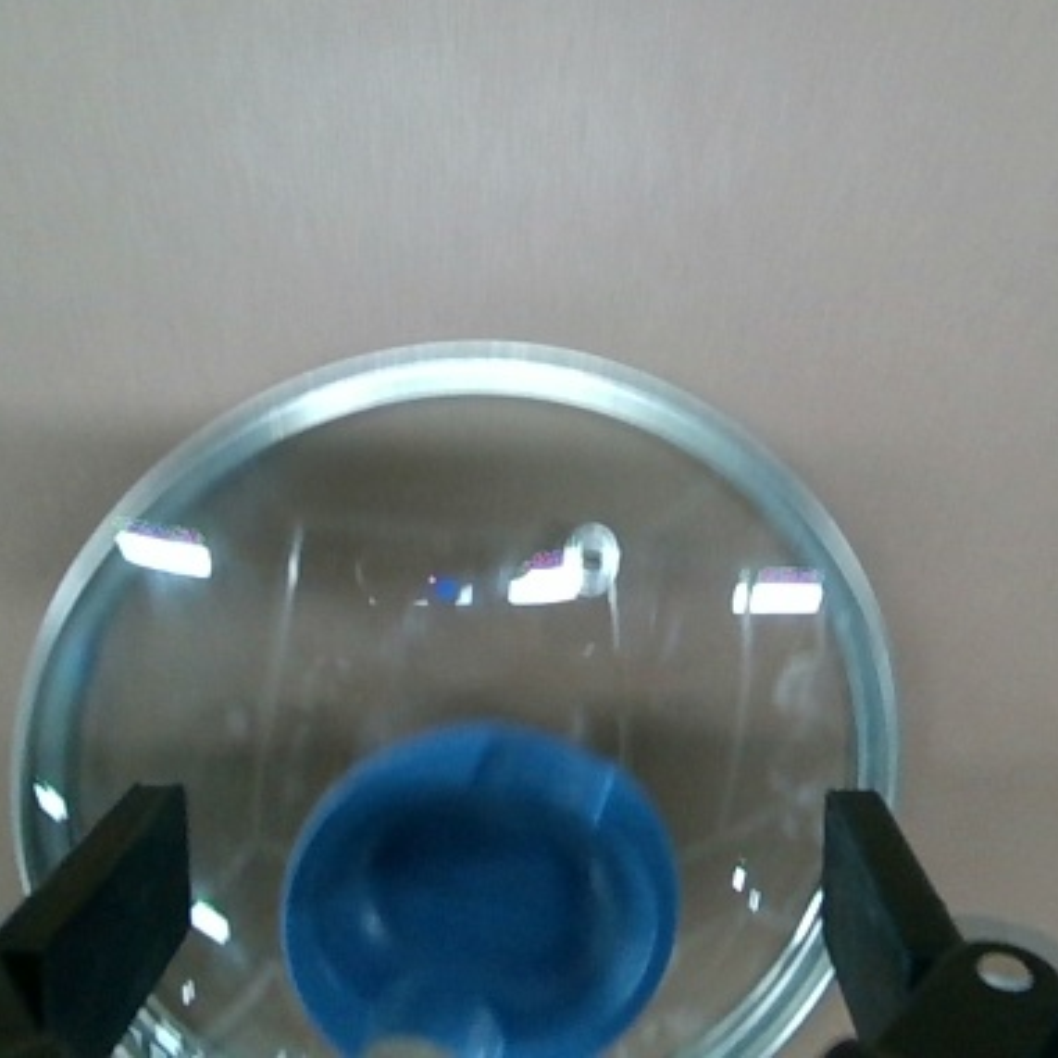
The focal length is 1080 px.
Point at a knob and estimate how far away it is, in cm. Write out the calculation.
Pixel: (481, 887)
Opposite edges: (284, 888), (678, 888)
Size in the image = 678 - 284 = 394 px
Real size ≈ 6.5 cm
Distance = focal length * real size / size in the image = 1080 * 6.5 / 394 = 17.8 cm
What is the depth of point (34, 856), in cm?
20.5
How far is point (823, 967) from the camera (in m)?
0.228
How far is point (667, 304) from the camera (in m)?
0.212
